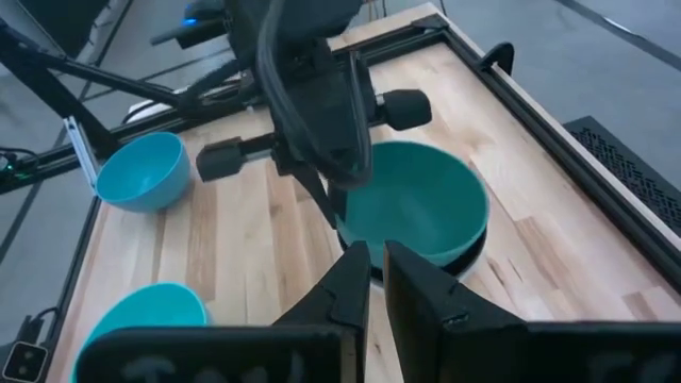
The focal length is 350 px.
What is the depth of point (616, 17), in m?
2.00
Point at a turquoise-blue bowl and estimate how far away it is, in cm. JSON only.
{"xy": [143, 180], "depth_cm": 60.3}
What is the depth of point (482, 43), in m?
2.14
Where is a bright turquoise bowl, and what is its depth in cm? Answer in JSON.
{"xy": [419, 206], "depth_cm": 37.5}
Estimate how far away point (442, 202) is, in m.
0.36
